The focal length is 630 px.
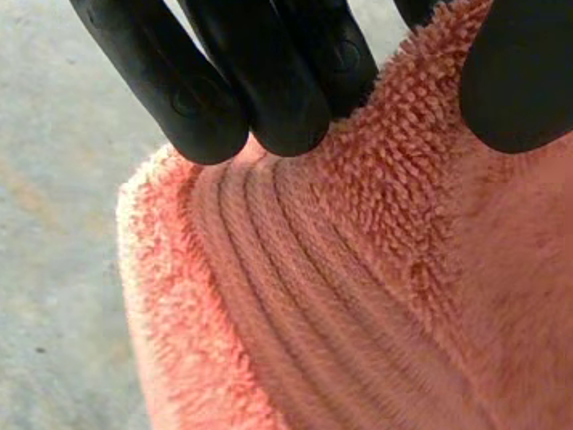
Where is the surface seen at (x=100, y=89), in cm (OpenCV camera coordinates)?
(-19.7, -13.6, 69.2)

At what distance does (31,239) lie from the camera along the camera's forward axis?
688mm

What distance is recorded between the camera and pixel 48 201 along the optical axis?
2.262 feet

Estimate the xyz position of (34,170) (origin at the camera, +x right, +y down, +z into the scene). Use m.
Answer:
(-0.260, -0.048, 0.688)

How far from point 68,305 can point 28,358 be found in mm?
64

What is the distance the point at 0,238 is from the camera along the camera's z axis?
685 mm

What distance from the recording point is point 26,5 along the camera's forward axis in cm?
68.6

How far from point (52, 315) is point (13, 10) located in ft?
1.060

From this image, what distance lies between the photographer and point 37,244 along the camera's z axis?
68.9 centimetres

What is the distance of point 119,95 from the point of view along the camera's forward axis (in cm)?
69.4

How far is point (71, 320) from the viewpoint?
692mm

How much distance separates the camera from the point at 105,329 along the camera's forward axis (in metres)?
0.695

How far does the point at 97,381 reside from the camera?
2.277 ft

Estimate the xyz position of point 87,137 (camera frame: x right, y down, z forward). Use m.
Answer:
(-0.209, -0.084, 0.693)
